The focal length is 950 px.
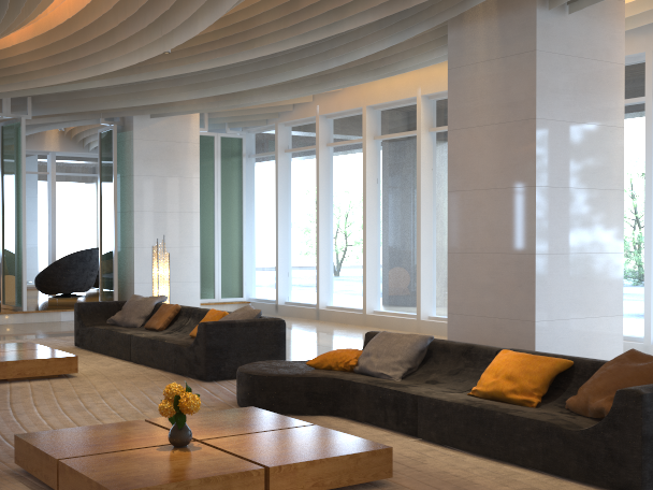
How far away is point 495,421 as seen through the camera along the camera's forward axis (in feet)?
19.0

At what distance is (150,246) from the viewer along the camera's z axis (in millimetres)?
16895

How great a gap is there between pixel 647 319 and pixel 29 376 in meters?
6.62

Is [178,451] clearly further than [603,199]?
No

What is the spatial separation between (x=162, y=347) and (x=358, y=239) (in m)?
6.25

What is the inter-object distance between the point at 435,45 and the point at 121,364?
16.5 feet

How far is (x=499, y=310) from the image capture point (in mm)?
9107

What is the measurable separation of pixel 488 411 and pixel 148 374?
4801mm

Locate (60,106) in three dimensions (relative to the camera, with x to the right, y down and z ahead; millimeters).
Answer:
(-4395, -2283, 16066)

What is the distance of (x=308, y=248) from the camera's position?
16981 millimetres

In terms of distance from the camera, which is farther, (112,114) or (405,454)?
(112,114)

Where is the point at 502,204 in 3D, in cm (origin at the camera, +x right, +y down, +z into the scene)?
(169, -39, 908)

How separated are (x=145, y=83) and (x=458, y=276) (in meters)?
7.16

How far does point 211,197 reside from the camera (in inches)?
711

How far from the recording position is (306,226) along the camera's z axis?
55.9 feet

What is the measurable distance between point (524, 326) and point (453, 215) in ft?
4.79

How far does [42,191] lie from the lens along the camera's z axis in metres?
23.6

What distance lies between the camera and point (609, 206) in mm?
9270

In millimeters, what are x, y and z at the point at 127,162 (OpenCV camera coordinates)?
(-3492, -1440, 16959)

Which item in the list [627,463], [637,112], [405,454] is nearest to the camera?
[627,463]

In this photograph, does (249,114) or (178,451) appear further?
(249,114)

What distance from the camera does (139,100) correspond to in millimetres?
15269

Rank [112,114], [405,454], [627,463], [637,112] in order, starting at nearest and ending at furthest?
[627,463] < [405,454] < [637,112] < [112,114]
